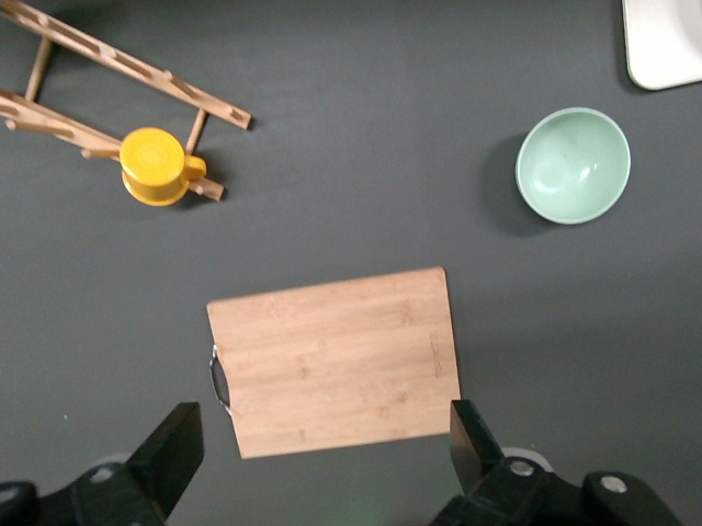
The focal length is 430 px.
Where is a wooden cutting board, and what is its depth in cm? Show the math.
Location: (340, 364)
Opposite edges: (228, 381), (453, 348)
Size in pixels = √((453 − 228)² + (381 − 348)²) = 227 px
Physical size ≈ 32.3 cm
Distance = focal length × physical size ÷ size in pixels = 430 × 32.3 ÷ 227 = 61.2 cm
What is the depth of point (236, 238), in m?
0.585
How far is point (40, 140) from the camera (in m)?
0.570
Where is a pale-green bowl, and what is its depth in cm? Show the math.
Location: (574, 159)
Opposite edges: (531, 131), (616, 199)
Size in pixels = √((616 − 531)² + (199 − 131)²) = 109 px
Physical size ≈ 13.3 cm
Distance = focal length × physical size ÷ size in pixels = 430 × 13.3 ÷ 109 = 52.5 cm
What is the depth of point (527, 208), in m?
0.568
